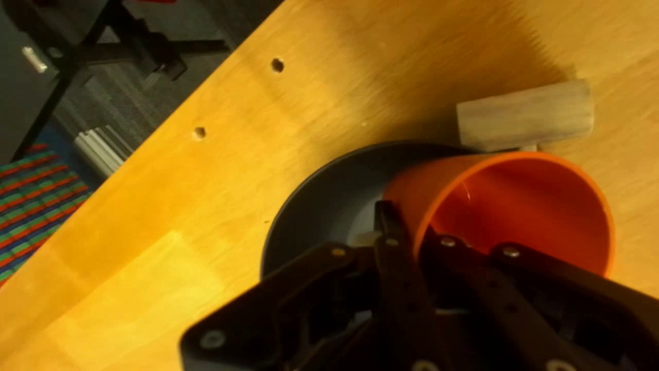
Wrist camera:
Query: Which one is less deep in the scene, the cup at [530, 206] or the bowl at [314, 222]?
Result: The cup is in front.
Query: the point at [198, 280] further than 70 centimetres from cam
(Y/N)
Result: N
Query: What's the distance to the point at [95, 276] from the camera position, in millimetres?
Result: 387 millimetres.
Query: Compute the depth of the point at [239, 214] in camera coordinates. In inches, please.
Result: Around 12.0 inches.
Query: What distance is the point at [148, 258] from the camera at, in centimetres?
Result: Somewhere near 35.5 centimetres.
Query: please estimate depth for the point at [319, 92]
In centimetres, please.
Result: That's 24.9 centimetres.
